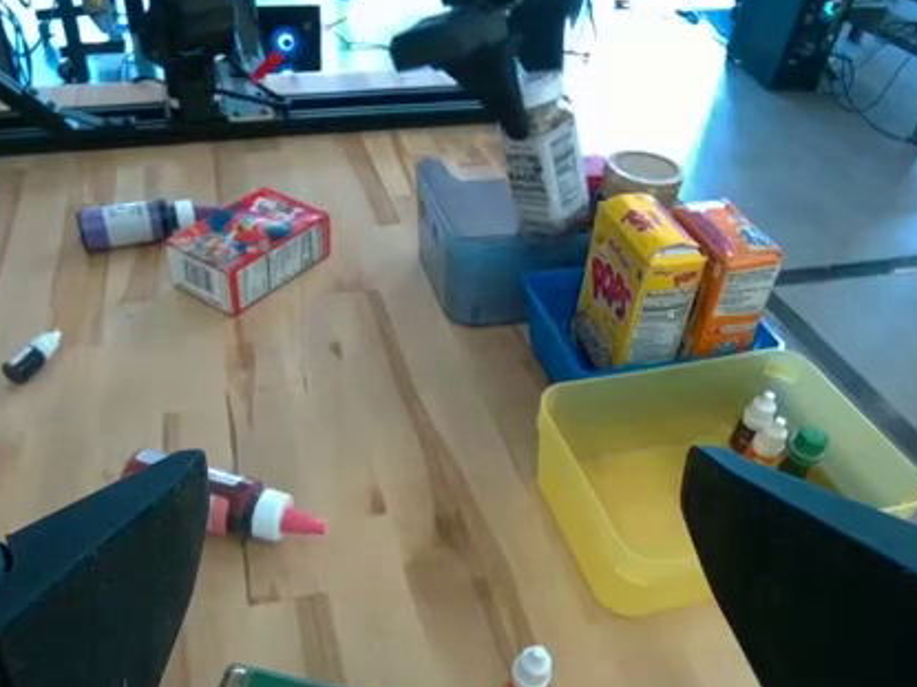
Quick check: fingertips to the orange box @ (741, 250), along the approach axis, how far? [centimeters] approx. 33.2 centimetres
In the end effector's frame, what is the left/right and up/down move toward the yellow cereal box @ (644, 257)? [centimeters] right by 13.8 centimetres and down by 3.5 centimetres
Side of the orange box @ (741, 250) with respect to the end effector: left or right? right
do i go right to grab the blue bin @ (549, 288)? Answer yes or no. yes
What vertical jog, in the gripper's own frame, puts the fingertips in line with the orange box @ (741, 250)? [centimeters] down by 3.1 centimetres
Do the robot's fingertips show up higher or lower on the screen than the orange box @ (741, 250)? lower
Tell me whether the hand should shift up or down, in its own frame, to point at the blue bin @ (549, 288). down
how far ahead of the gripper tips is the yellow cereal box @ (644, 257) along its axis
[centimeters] approx. 32.8 centimetres
